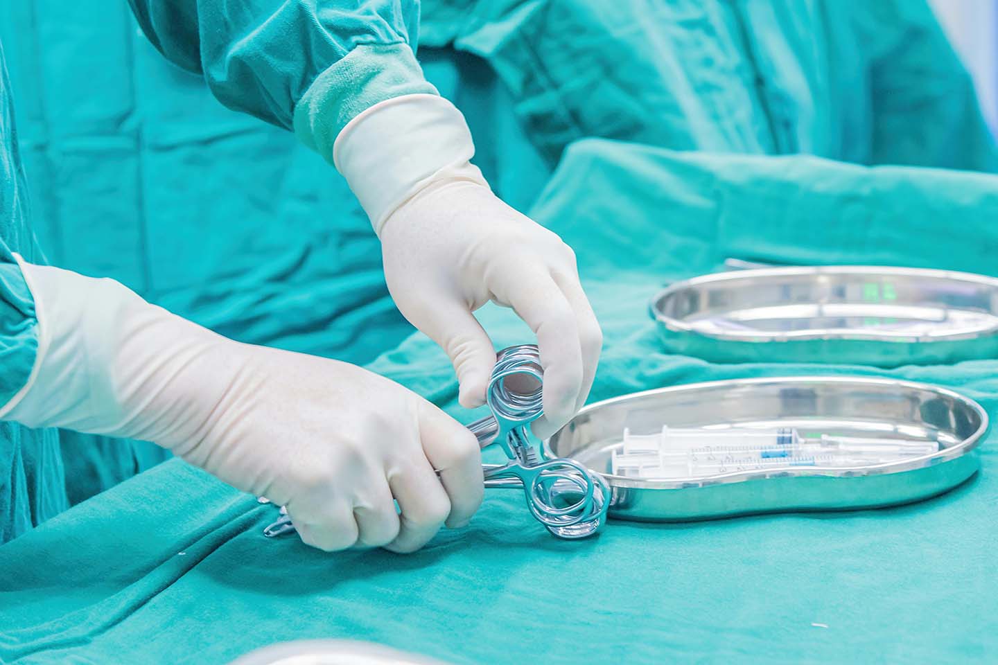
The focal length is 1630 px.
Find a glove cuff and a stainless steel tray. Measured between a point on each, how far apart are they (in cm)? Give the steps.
Glove cuff: at (404, 152), depth ≈ 95.7 cm
Stainless steel tray: at (795, 413), depth ≈ 103.1 cm
Difference in the image plane ≈ 29.0 cm
Depth difference = 103.1 - 95.7 = 7.4 cm
Straight-line distance = sqrt(difference in the image plane^2 + depth difference^2) = sqrt(29.0^2 + 7.4^2) = 29.9 cm
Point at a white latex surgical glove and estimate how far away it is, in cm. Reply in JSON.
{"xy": [465, 250], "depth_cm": 92.8}
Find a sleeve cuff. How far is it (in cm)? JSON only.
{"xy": [355, 91], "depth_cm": 96.3}
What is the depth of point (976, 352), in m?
1.115
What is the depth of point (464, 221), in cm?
93.1
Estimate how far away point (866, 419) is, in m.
1.020
